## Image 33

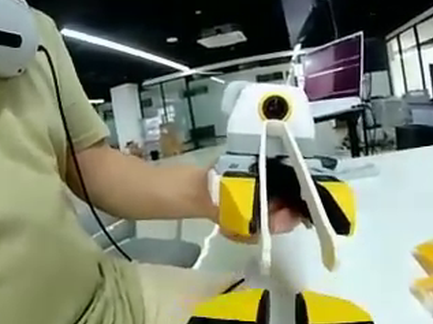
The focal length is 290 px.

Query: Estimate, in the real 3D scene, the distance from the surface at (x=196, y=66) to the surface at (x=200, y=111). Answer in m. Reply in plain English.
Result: The direct distance between the surface at (x=196, y=66) and the surface at (x=200, y=111) works out to 0.86 m.
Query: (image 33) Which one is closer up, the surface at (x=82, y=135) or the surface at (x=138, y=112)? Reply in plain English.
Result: Of the surface at (x=82, y=135) and the surface at (x=138, y=112), the camera is closer to the surface at (x=82, y=135).
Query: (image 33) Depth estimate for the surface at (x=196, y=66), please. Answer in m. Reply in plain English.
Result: The estimated depth of the surface at (x=196, y=66) from the camera is 5.08 m.
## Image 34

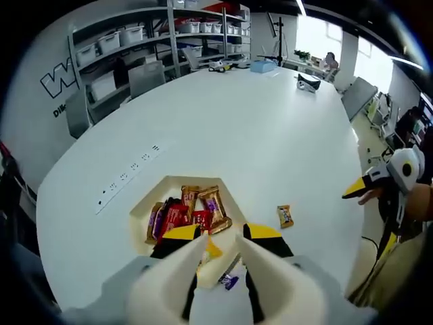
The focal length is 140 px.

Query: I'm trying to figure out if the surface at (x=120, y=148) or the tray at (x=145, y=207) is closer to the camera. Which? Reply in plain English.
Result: In the depth comparison of the surface at (x=120, y=148) and the tray at (x=145, y=207), the closer one is the tray at (x=145, y=207).
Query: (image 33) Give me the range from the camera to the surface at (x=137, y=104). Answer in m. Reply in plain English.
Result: The surface at (x=137, y=104) is at a depth of 5.29 m.
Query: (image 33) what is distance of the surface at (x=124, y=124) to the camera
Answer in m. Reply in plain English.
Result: The range from the camera to the surface at (x=124, y=124) is 5.29 m.
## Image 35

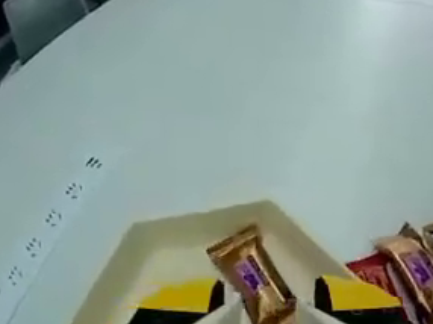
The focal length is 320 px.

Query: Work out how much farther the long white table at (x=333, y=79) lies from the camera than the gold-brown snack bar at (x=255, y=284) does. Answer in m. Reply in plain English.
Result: Behind the gold-brown snack bar at (x=255, y=284), at a greater camera distance, sits the long white table at (x=333, y=79), by 0.15 m.
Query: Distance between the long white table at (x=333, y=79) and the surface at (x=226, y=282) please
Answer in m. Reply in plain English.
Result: Taking depth into account, the long white table at (x=333, y=79) and the surface at (x=226, y=282) are 0.26 m apart.
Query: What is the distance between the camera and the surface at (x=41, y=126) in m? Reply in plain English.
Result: The range from the camera to the surface at (x=41, y=126) is 0.47 m.
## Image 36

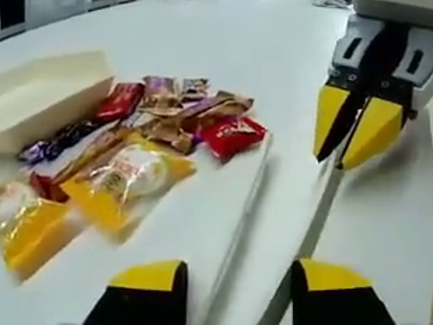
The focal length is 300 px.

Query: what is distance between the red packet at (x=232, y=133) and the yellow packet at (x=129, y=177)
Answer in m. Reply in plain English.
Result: The Euclidean distance from the red packet at (x=232, y=133) to the yellow packet at (x=129, y=177) measures 0.07 m.
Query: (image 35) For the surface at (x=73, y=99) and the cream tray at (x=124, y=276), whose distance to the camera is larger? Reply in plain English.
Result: Between the surface at (x=73, y=99) and the cream tray at (x=124, y=276), the object deeper in the scene is the surface at (x=73, y=99).
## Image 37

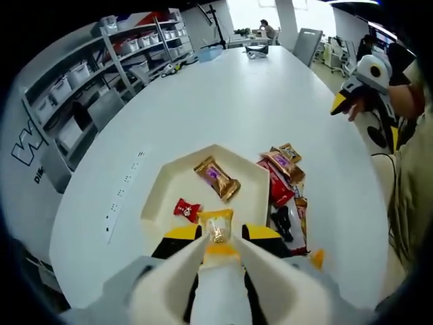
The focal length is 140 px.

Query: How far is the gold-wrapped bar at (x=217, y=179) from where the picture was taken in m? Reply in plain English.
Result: The depth at the gold-wrapped bar at (x=217, y=179) is 0.23 m.
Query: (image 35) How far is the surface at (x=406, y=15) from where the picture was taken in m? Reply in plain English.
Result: Relative to the camera, the surface at (x=406, y=15) sits at a depth of 0.42 m.
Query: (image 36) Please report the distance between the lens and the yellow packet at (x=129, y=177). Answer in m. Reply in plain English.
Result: The yellow packet at (x=129, y=177) lies at roughly 0.16 m from the camera.
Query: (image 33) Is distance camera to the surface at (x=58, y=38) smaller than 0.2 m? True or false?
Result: False
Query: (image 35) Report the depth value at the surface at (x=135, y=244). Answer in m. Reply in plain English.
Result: The camera sees the surface at (x=135, y=244) at a depth of 0.25 m.
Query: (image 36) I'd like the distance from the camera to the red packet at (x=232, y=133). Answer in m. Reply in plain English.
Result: Looking through the camera, the red packet at (x=232, y=133) is about 0.20 m away.
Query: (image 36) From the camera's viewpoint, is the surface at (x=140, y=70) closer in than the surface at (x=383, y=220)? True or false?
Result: False
